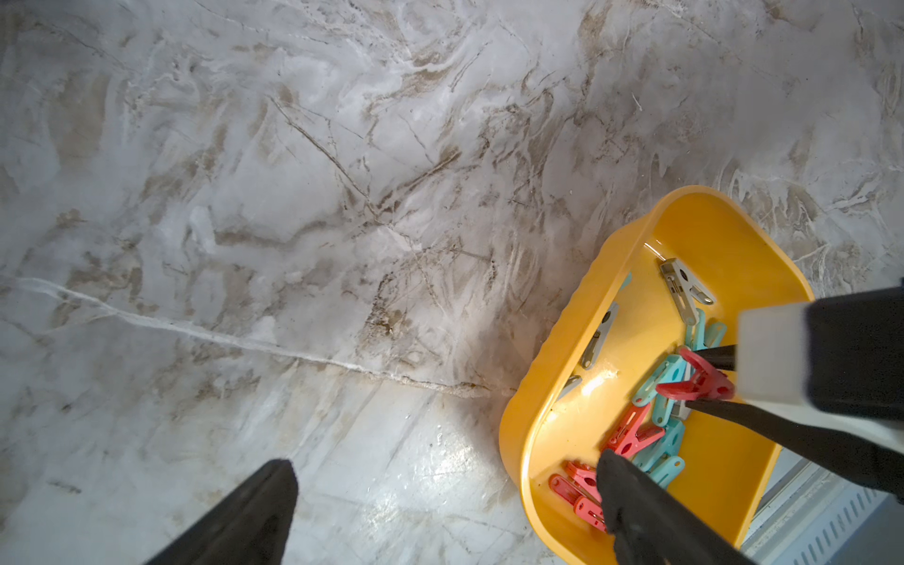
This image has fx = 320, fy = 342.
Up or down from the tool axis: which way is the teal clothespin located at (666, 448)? down
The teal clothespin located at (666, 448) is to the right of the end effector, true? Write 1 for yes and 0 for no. 1
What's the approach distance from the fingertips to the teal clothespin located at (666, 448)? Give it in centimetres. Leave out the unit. 11
